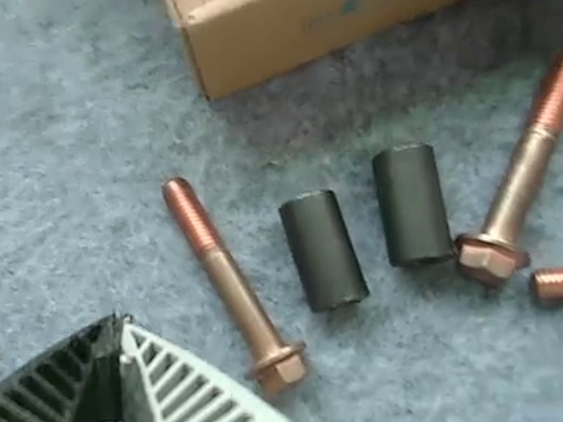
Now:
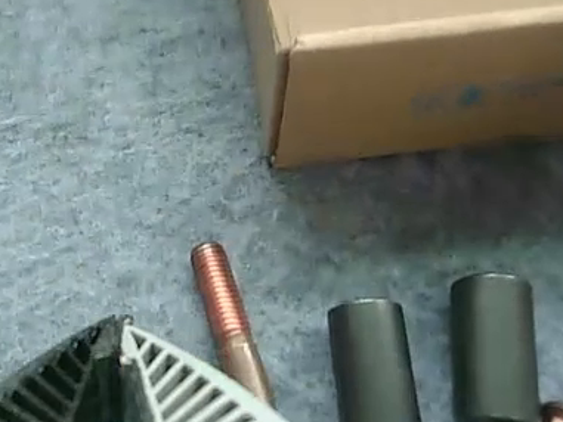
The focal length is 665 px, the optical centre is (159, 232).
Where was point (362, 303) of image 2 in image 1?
[302, 198]
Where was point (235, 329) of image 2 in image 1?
[210, 244]
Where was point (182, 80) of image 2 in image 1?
[117, 43]
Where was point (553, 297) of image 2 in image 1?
[456, 145]
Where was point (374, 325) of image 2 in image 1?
[314, 213]
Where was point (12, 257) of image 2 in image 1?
[24, 233]
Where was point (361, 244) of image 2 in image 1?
[295, 144]
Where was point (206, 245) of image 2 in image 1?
[172, 182]
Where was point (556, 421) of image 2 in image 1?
[465, 248]
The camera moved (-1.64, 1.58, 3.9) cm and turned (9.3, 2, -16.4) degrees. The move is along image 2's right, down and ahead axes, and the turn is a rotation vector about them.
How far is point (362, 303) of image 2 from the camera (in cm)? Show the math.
In image 1: (302, 198)
Lens distortion: small
Without the rotation = (302, 198) rotated by (-9.3, -2, 16.4) degrees = (268, 343)
Shift in x = 268 - 362 = -94 px
Pixels from centre = 268 - 159 = 109 px
Depth = (focal length * move right - pixels from centre * move ahead) / shift = (665 * (-1.64) - 109 * 3.9) / (-94) = (-1090.6 - 425.1) / (-94) = -1515.7 / (-94) = 16.1 cm
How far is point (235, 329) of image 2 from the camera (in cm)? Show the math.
In image 1: (210, 244)
Lens distortion: small
Without the rotation = (210, 244) rotated by (-9.3, -2, 16.4) degrees = (167, 363)
Shift in x = 167 - 235 = -68 px
Pixels from centre = 167 - 159 = 8 px
Depth = (focal length * move right - pixels from centre * move ahead) / shift = (665 * (-1.64) - 8 * 3.9) / (-68) = (-1090.6 - 31.2) / (-68) = -1121.8 / (-68) = 16.5 cm
